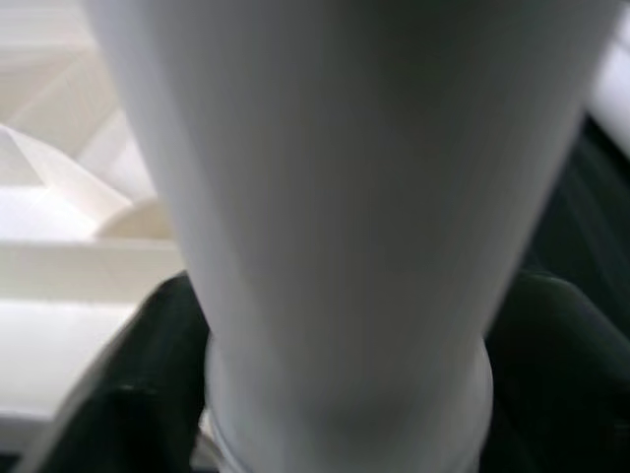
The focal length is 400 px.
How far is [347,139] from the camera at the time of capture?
0.142 ft

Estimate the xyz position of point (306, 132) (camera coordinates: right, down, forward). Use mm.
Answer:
(-1, -11, 43)

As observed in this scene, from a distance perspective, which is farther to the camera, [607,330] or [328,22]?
[607,330]

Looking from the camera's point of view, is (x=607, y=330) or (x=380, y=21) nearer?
(x=380, y=21)

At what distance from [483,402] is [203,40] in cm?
6.5

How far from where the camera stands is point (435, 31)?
0.04 metres

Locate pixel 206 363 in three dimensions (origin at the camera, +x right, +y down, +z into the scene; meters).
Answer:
(-0.018, 0.021, 0.064)

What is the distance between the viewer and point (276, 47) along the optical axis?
1.57 inches

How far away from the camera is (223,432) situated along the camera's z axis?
6.5cm

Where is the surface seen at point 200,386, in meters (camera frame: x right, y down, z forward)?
(-0.018, 0.024, 0.062)

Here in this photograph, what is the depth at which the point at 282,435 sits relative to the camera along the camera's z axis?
2.36 inches

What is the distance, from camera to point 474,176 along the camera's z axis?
0.05 m

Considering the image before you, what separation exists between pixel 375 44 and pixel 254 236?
2.7 cm

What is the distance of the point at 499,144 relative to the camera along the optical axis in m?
0.05

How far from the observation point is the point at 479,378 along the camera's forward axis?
0.06 m

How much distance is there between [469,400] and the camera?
61 mm

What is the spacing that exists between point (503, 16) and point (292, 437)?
60 mm

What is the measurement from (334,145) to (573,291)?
51 mm

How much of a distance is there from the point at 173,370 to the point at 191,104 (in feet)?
0.12
